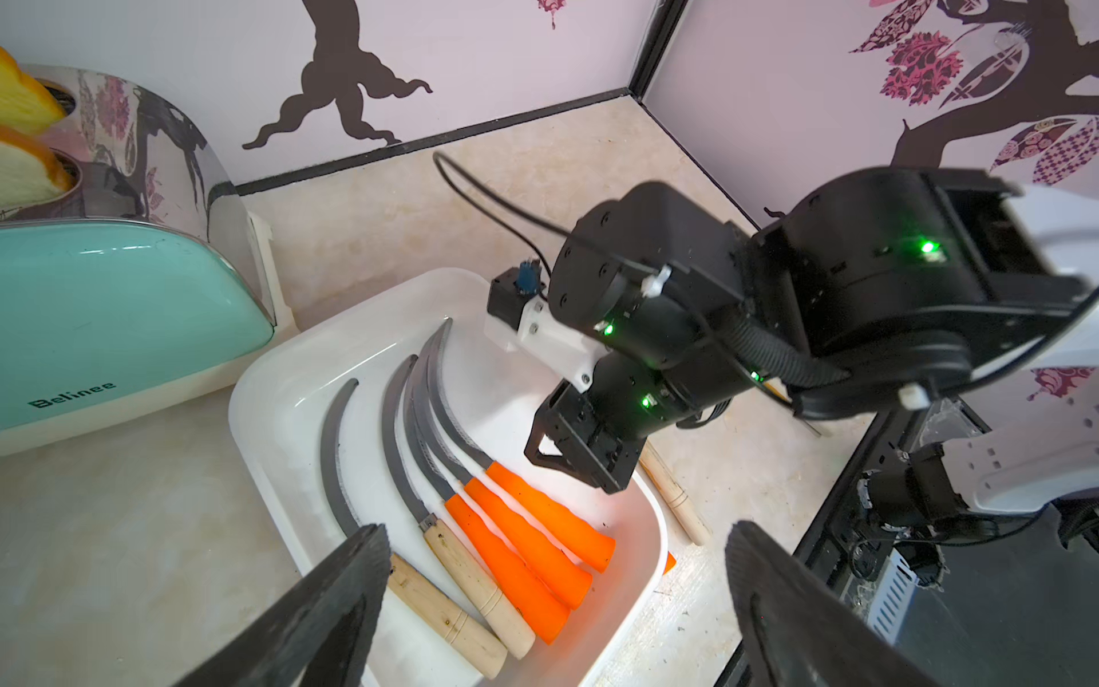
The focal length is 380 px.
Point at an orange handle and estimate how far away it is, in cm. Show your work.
Position in the image: (574, 533)
Edge pixels: (486, 470), (610, 558)
Size in the image = √((610 - 486)² + (558 - 470)²) = 152 px
True size ≈ 14.4 cm
Distance = focal length · true size / size in the image = 380 · 14.4 / 152 = 36.0 cm
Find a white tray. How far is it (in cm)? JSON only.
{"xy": [498, 385], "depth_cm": 43.5}
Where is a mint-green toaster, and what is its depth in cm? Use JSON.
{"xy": [139, 284], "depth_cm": 24.9}
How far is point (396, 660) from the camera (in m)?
0.30
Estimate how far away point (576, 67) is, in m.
0.72
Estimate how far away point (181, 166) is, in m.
0.29
